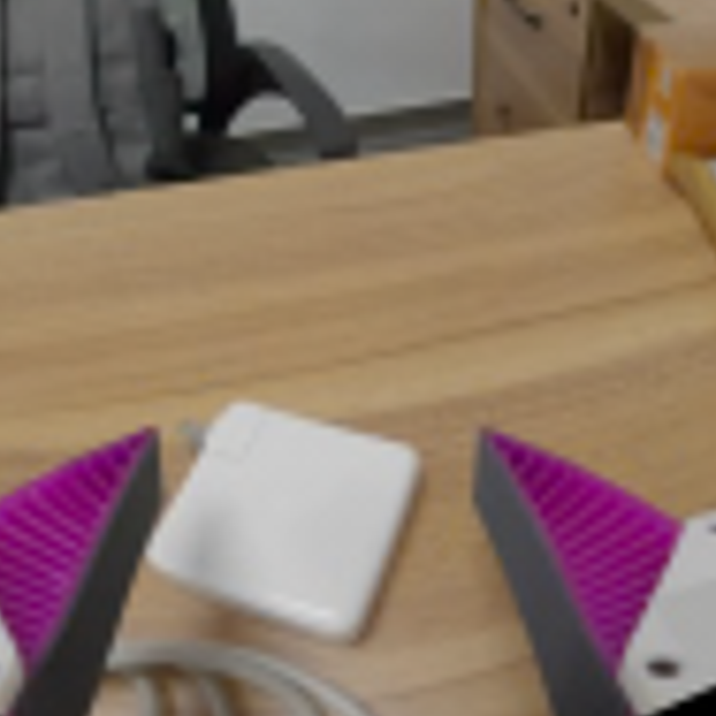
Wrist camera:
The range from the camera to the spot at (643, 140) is 38.9 cm.
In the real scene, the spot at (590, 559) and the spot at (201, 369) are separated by 22.5 cm, point to point.
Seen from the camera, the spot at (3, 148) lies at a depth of 66.8 cm.
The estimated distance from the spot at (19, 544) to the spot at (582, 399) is 23.6 cm.
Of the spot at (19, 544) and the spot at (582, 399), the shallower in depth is the spot at (19, 544).
